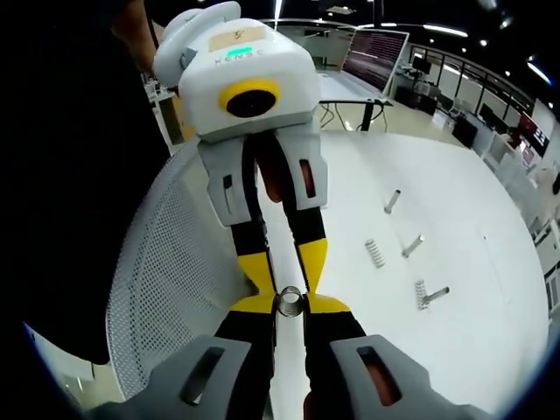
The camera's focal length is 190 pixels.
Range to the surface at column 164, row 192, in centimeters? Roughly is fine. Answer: 19 cm
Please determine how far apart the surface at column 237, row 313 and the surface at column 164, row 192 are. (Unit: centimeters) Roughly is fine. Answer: 19 cm
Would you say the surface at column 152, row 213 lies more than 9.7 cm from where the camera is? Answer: Yes
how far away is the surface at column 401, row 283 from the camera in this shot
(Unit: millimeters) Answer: 249 mm
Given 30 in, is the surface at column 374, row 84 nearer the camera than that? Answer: Yes
